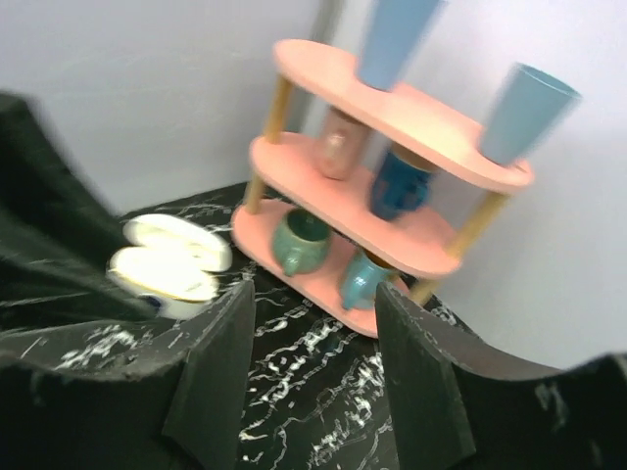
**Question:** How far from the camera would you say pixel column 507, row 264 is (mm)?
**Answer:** About 689 millimetres

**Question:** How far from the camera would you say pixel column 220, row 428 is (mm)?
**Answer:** About 97 millimetres

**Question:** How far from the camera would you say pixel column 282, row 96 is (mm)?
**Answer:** About 606 millimetres

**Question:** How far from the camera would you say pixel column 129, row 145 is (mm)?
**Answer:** About 675 millimetres

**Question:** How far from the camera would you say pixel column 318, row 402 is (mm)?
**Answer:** About 568 millimetres

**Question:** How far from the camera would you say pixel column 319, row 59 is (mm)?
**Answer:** About 555 millimetres

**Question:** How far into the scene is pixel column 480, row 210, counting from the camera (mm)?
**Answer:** About 539 millimetres

